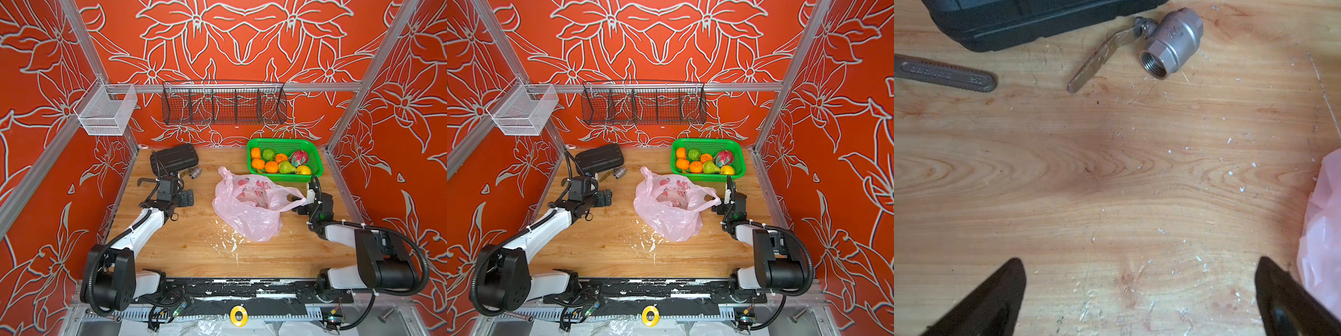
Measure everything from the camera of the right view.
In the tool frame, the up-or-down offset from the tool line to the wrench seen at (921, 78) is 3.3 centimeters up.
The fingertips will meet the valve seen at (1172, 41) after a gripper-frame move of 3.5 centimeters right, 6.4 centimeters up and 17.6 centimeters forward.
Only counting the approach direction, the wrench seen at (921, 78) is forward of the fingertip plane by 17.0 centimeters.
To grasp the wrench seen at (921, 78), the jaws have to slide left.
